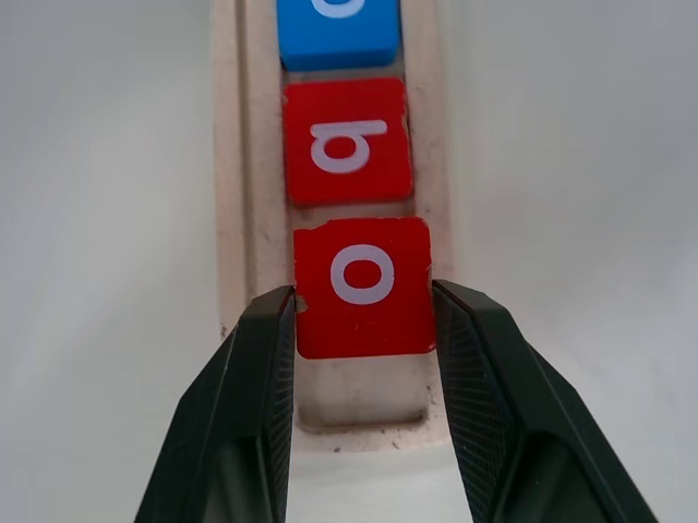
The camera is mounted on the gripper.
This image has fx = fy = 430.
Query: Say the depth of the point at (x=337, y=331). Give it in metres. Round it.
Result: 0.10 m
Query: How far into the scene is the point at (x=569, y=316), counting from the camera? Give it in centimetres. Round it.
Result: 11 cm
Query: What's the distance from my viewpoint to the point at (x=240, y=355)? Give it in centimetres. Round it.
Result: 7 cm
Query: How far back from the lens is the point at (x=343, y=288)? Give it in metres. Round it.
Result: 0.10 m
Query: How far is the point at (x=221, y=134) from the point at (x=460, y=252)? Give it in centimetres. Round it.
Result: 7 cm
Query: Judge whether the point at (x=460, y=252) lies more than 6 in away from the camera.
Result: no
